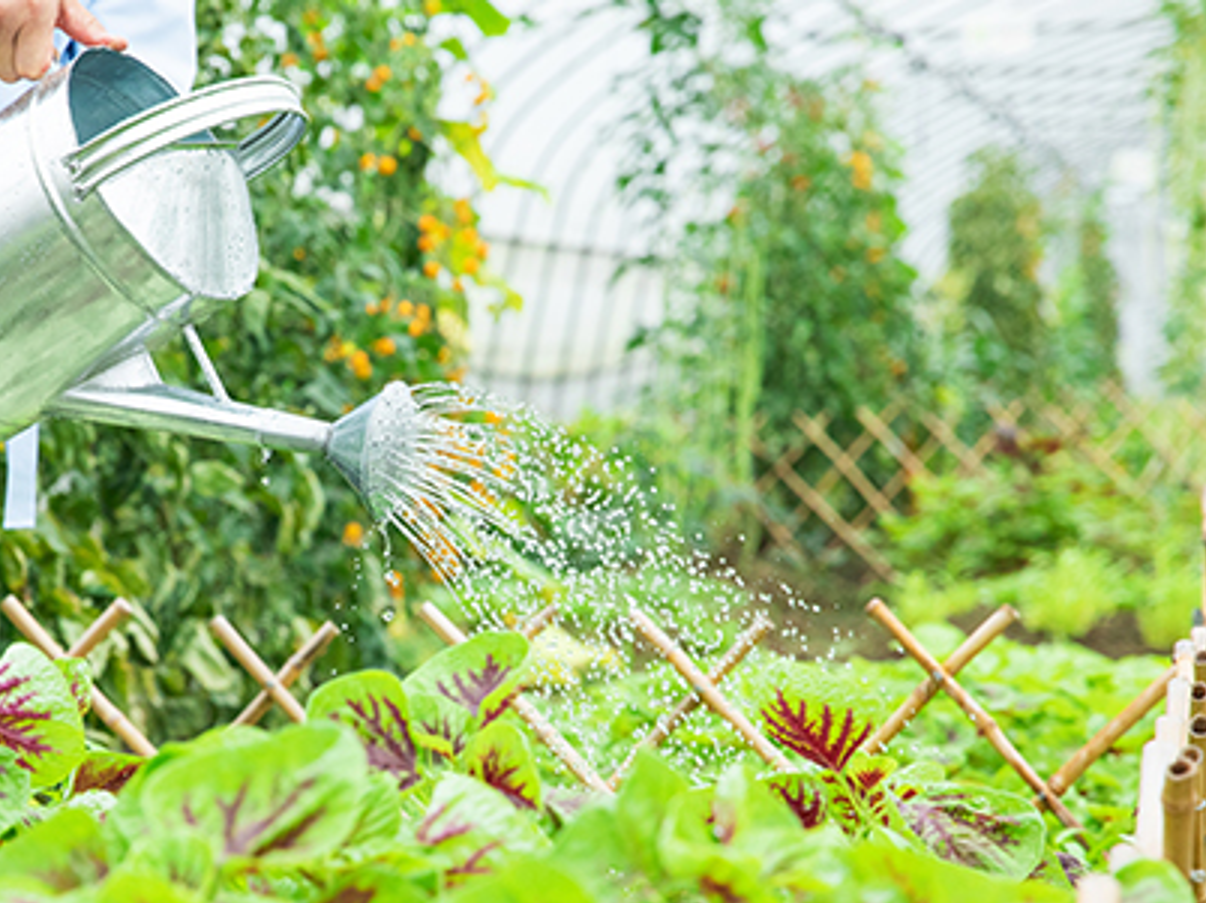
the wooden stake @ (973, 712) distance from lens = 2.03 metres.
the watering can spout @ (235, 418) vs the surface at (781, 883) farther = The watering can spout @ (235, 418).
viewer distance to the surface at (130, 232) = 1.73 metres.
